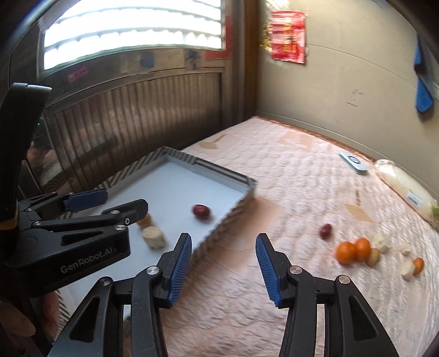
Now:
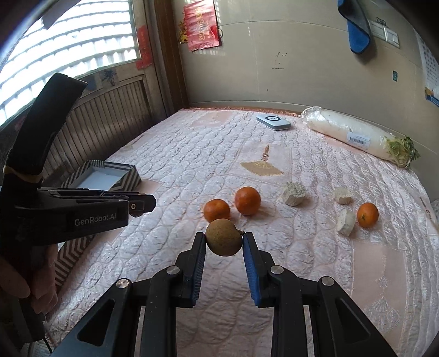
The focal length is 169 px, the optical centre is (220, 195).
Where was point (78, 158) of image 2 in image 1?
[140, 136]
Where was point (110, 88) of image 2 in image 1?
[191, 71]
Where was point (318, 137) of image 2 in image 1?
[386, 189]
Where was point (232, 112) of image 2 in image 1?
[313, 138]
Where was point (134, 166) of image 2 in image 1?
[256, 181]
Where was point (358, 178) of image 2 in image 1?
[411, 234]
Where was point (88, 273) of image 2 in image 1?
[203, 310]
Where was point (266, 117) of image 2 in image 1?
[348, 157]
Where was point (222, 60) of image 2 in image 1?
[302, 78]
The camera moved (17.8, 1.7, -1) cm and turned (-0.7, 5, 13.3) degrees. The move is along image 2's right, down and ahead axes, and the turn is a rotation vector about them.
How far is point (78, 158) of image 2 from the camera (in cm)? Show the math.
Match in image 1: (140, 136)
Lens distortion: too large to triangulate
Depth ≈ 40.2 cm
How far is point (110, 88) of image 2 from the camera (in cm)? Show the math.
Match in image 1: (191, 71)
Lens distortion: too large to triangulate
Depth ≈ 42.5 cm
